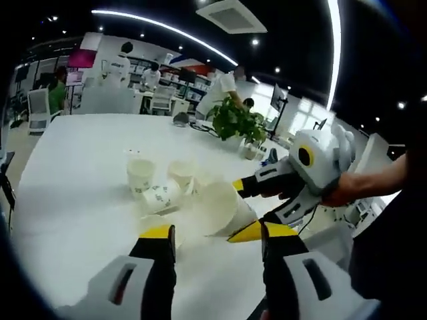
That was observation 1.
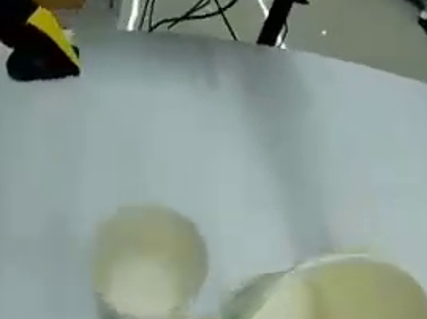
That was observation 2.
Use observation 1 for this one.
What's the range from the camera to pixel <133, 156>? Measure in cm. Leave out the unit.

45.7

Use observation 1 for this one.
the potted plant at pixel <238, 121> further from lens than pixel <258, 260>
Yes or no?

yes

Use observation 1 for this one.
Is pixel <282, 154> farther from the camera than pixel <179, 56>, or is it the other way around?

pixel <179, 56>

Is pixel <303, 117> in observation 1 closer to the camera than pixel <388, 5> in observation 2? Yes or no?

no

